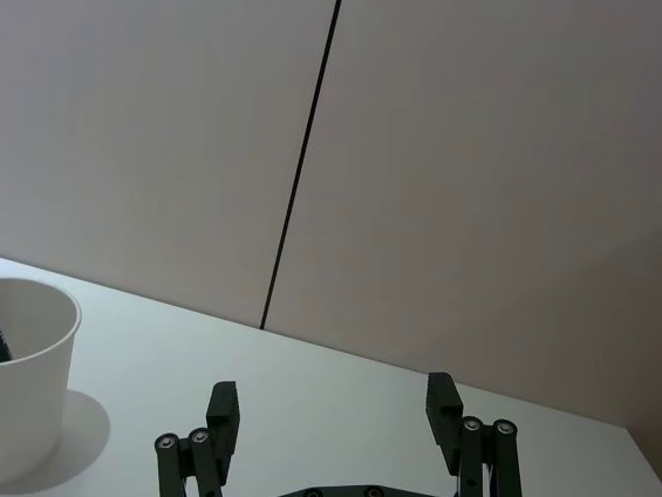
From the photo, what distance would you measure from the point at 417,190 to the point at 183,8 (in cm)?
25.7

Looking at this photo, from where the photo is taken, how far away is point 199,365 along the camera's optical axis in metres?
0.442

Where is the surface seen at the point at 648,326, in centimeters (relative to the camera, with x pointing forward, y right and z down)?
(46.3, 31.8, 7.8)

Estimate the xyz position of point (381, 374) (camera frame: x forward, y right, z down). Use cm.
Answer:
(50.1, 5.5, 13.7)

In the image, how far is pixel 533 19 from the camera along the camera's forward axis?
0.364 m

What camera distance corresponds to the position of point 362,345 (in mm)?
511

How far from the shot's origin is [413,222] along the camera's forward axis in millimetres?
445

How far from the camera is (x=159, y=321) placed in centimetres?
48.4

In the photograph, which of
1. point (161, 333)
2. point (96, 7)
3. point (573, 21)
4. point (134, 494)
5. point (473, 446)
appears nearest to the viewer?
point (473, 446)

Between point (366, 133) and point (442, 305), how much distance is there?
194 mm

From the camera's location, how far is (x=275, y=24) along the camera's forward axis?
385 mm

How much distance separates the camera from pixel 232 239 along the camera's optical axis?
47.3 cm

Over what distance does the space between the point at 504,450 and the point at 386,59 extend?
1.081 ft

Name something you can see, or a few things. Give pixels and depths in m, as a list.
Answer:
- cup (8,373): 0.243 m

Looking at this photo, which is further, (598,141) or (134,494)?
(598,141)

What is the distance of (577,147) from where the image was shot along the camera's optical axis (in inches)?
15.74

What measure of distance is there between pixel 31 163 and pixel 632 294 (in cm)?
61.0
